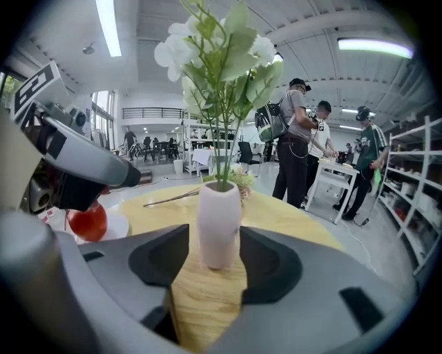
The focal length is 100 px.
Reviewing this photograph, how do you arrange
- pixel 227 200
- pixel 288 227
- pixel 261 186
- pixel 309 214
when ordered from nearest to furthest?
pixel 227 200 < pixel 288 227 < pixel 309 214 < pixel 261 186

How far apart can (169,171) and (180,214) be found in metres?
3.339

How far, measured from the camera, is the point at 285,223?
233 mm

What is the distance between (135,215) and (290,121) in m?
1.308

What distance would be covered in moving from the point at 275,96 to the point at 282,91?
1.529ft

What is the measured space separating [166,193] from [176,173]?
9.579 feet

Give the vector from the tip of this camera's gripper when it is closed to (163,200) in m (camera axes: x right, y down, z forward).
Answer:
(-0.157, 0.024, 0.197)

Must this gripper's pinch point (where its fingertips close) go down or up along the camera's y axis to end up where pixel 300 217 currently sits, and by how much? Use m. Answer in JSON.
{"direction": "down", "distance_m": 0.070}

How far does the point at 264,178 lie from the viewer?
2795 millimetres

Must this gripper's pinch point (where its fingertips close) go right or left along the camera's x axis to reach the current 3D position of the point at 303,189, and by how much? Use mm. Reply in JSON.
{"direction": "right", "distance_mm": 909}

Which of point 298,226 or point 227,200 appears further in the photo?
point 298,226

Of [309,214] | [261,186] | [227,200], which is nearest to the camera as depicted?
[227,200]

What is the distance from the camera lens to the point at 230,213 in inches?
4.03

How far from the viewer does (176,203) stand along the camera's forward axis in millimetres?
301

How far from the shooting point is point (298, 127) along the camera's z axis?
2.634 feet

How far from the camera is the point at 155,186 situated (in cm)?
221.9

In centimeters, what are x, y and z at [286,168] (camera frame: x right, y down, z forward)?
(75.2, -8.5, 99.1)

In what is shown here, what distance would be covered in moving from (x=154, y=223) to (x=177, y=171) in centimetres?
311.8

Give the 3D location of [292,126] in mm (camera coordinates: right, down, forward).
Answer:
(763, -495, 835)

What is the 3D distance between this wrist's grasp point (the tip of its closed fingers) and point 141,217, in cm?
22.9

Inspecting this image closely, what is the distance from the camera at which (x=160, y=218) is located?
0.235m

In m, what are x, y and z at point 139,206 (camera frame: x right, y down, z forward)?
(-0.225, 0.091, 0.264)

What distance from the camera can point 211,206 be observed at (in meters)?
0.101

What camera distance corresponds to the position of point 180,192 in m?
0.358

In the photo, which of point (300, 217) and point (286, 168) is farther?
point (286, 168)

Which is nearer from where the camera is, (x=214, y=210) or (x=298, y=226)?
(x=214, y=210)

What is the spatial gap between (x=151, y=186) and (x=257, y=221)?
2.547 meters
